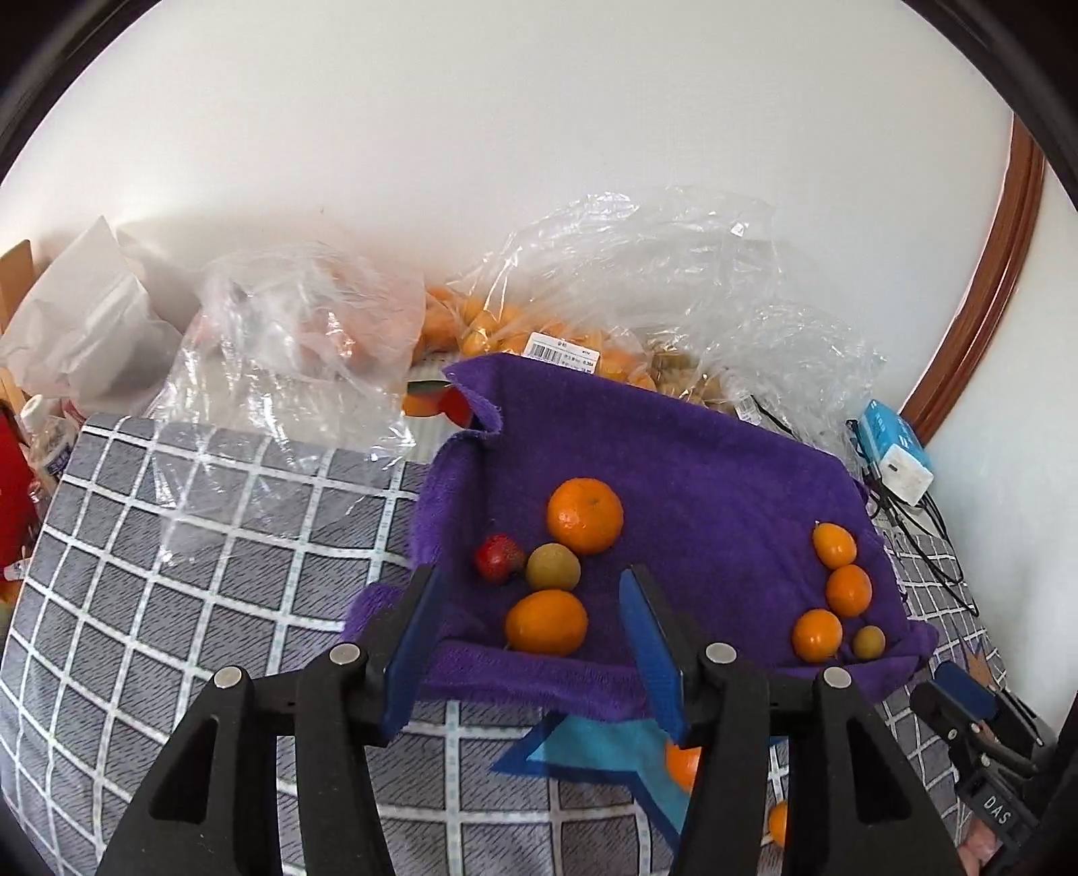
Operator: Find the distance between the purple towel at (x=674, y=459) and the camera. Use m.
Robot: approximately 0.295 m
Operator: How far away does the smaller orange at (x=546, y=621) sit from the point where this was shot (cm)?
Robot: approximately 16.1 cm
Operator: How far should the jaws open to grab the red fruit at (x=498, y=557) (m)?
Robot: approximately 0.022 m
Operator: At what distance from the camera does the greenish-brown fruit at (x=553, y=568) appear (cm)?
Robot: approximately 18.8 cm
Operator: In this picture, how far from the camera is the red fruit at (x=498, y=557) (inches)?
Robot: approximately 7.4 in
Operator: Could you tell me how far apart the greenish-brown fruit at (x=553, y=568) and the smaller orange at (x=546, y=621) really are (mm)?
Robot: approximately 32 mm
